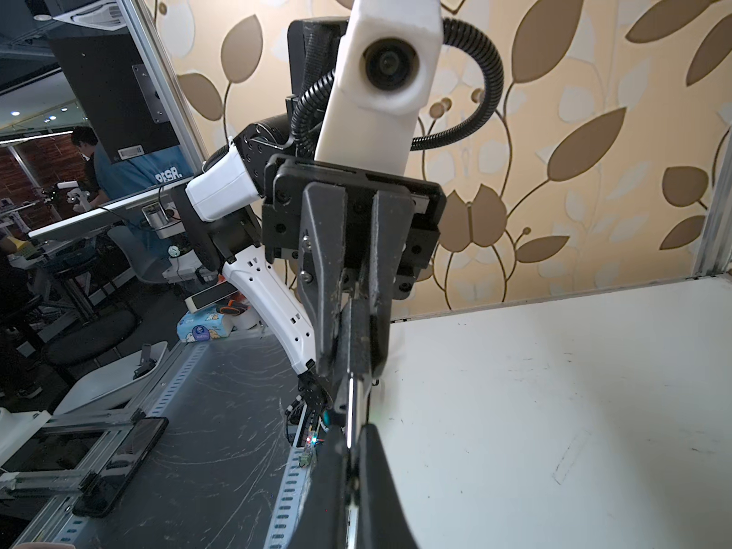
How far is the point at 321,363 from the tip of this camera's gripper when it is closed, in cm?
3.1

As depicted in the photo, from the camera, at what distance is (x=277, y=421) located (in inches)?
22.91

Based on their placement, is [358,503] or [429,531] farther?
[429,531]

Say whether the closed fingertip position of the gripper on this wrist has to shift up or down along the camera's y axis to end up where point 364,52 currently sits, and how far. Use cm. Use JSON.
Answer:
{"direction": "up", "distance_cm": 12.3}

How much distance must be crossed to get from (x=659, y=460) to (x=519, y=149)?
0.503 m

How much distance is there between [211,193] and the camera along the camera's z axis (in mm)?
373

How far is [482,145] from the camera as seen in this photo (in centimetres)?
61.8

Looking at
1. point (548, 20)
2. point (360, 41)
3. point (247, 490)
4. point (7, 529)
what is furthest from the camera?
point (7, 529)

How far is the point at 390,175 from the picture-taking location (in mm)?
169

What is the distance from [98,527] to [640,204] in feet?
3.733

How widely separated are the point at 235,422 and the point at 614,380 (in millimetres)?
667

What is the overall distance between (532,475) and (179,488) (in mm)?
551

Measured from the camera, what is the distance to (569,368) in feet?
1.793

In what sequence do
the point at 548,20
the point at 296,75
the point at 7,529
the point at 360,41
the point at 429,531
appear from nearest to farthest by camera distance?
the point at 360,41 → the point at 296,75 → the point at 429,531 → the point at 548,20 → the point at 7,529

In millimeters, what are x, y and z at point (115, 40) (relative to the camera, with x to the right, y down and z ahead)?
(-535, -469, 623)

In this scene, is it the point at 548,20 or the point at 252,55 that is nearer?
the point at 548,20

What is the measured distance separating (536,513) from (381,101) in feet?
1.564

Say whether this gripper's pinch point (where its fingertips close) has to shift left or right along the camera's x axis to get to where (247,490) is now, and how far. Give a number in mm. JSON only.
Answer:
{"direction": "left", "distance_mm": 183}

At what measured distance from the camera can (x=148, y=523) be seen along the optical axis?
478mm

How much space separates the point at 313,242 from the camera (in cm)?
13.8

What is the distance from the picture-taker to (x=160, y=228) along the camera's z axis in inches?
30.40

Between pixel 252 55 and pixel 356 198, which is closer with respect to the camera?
pixel 356 198

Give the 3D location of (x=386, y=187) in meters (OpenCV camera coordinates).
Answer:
(0.010, -0.043, 0.160)

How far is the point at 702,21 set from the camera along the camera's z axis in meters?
0.512

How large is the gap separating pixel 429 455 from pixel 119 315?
1.513 metres

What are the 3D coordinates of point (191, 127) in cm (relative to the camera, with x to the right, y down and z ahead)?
(-37.3, -29.5, 63.5)

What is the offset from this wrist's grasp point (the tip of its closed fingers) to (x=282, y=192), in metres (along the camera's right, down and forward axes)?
(-0.039, -0.088, 0.062)
